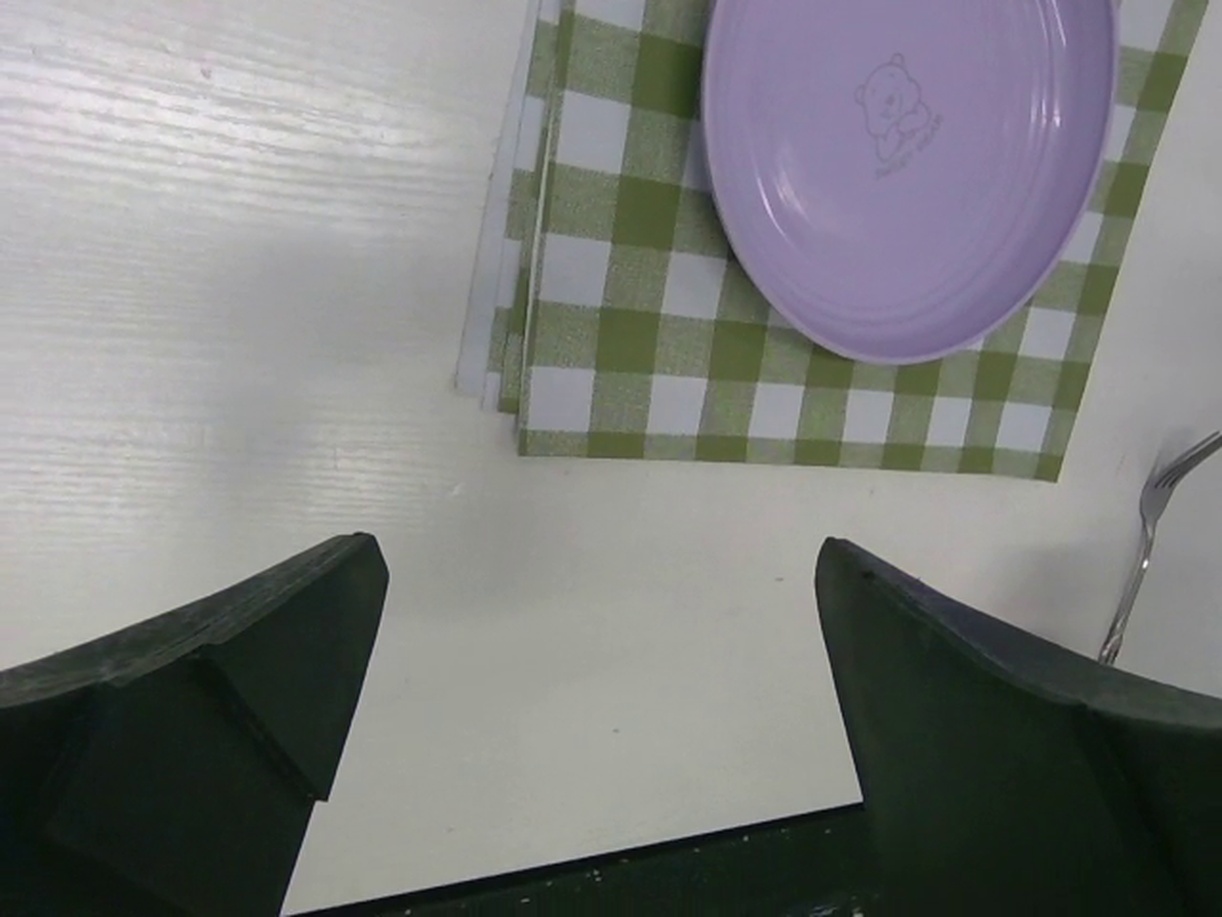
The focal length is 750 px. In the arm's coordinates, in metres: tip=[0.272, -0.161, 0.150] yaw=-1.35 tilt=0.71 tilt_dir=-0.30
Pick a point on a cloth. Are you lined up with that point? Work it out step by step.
Cloth: at (629, 346)
Going straight down, the gripper lands at: (461, 410)
Offset right in the image: about 0.066 m
Offset up in the image: about 0.021 m
Image right, in the arm's axes = (cos(yaw), sin(yaw)) = (cos(-1.35), sin(-1.35)) = (0.219, -0.976)
Image up, in the arm's axes = (-sin(yaw), cos(yaw)) = (0.976, 0.219)
Move = offset right * image right + offset up * image up = 0.066 * (0.219, -0.976) + 0.021 * (0.976, 0.219) = (0.035, -0.060) m
New position = tip + move = (0.272, -0.161) + (0.035, -0.060) = (0.307, -0.221) m
Distance to move = sqrt(0.035^2 + (-0.060)^2) = 0.069 m
Lined up (within 0.02 m)? 0.069 >= 0.02, so no
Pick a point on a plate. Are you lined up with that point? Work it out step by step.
Plate: at (907, 163)
Going straight down, the gripper lands at: (461, 410)
Offset right in the image: about 0.191 m
Offset up in the image: about 0.092 m
Image right, in the arm's axes = (cos(yaw), sin(yaw)) = (cos(-1.35), sin(-1.35)) = (0.219, -0.976)
Image up, in the arm's axes = (-sin(yaw), cos(yaw)) = (0.976, 0.219)
Move = offset right * image right + offset up * image up = 0.191 * (0.219, -0.976) + 0.092 * (0.976, 0.219) = (0.132, -0.166) m
New position = tip + move = (0.272, -0.161) + (0.132, -0.166) = (0.404, -0.327) m
Distance to move = sqrt(0.132^2 + (-0.166)^2) = 0.212 m
Lined up (within 0.02 m)? 0.212 >= 0.02, so no
